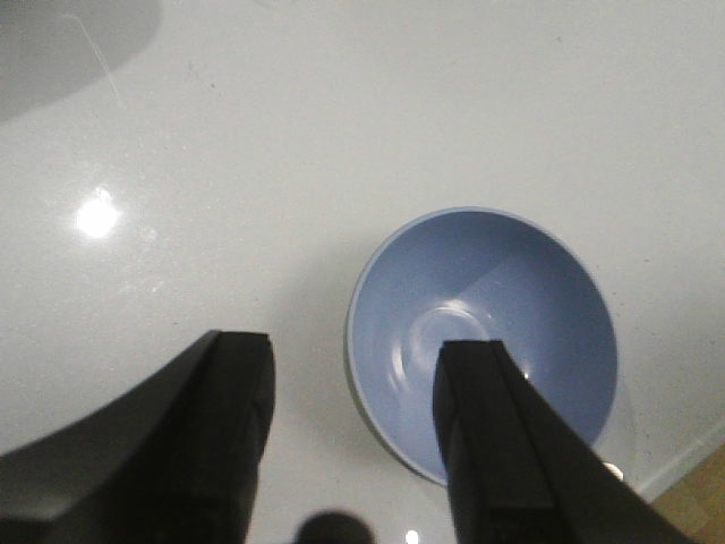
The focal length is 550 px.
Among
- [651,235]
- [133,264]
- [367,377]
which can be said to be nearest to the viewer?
[367,377]

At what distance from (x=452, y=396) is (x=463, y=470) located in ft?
0.041

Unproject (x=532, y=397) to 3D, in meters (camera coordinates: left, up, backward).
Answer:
(-0.028, -0.025, -0.093)

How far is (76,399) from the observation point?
30.1 centimetres

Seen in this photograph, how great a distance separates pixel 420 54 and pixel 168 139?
7.05 inches

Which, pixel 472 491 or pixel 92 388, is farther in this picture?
pixel 92 388

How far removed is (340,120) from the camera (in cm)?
36.7

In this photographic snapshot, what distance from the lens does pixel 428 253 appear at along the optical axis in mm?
295

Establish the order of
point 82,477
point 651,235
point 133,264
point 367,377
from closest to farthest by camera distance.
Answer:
1. point 82,477
2. point 367,377
3. point 133,264
4. point 651,235

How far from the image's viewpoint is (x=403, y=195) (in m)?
0.353

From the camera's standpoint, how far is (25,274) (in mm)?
321

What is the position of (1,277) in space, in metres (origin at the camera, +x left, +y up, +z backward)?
(0.207, -0.017, -0.320)

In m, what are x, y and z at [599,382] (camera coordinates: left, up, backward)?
(-0.113, -0.065, -0.268)

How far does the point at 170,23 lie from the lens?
0.383 m

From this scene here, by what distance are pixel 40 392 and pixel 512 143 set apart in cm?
31.7

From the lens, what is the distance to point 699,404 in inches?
12.77

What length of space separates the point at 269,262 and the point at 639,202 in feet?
0.787

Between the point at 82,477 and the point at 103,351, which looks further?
the point at 103,351

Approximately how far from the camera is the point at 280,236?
339 millimetres

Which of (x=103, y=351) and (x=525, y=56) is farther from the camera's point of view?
(x=525, y=56)

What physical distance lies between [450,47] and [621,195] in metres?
0.153

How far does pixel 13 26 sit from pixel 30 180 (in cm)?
11.8

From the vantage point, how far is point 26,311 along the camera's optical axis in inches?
12.39
